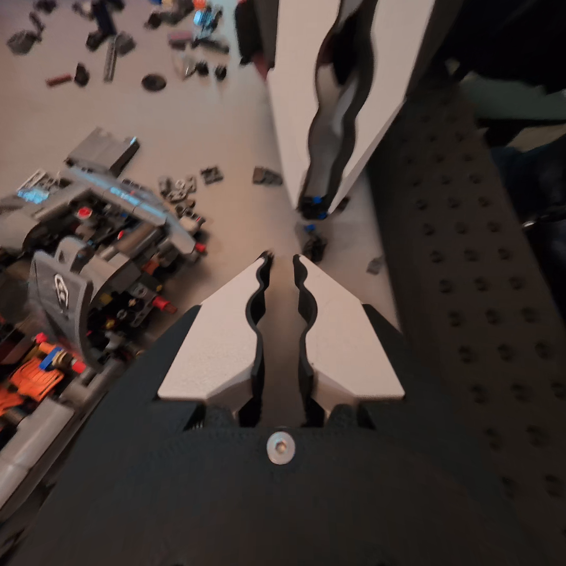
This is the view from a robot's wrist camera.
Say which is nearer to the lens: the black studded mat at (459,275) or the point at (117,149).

The black studded mat at (459,275) sits closer.

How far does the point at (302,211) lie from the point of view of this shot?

146 mm from the camera.

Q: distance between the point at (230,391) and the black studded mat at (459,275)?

167 mm or so.

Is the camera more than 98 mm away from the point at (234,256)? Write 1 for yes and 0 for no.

1

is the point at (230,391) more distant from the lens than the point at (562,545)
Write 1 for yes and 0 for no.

0

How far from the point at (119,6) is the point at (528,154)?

Roughly 545 mm in a straight line.

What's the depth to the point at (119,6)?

It's about 278 mm away.

